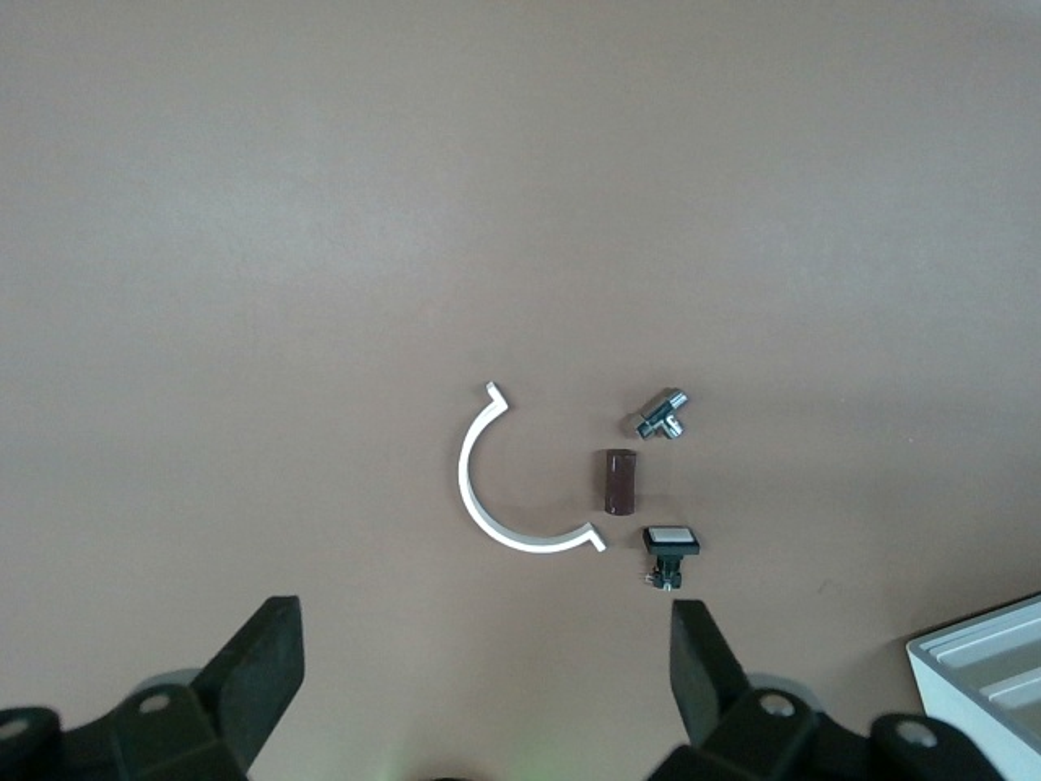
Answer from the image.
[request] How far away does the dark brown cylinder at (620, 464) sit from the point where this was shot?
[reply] ~615 mm
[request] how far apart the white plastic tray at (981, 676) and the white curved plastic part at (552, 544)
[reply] ~464 mm
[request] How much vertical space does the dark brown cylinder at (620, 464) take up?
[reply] ~23 mm
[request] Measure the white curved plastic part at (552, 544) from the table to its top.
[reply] ~21 mm
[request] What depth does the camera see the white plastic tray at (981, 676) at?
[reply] ~643 mm
